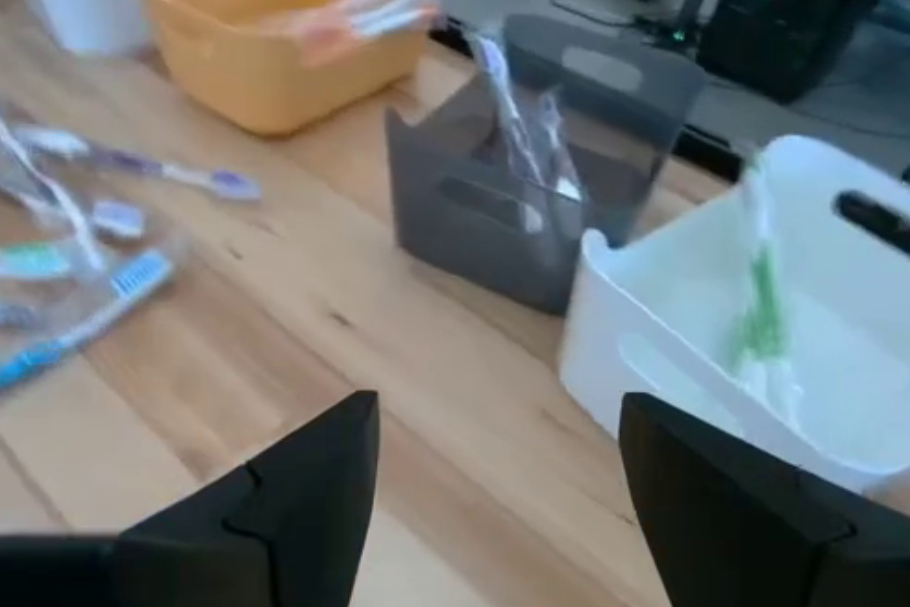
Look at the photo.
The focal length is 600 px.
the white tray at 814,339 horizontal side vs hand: Right
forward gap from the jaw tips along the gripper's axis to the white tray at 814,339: 218 mm
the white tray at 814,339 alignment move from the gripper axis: 200 mm right / 78 mm down
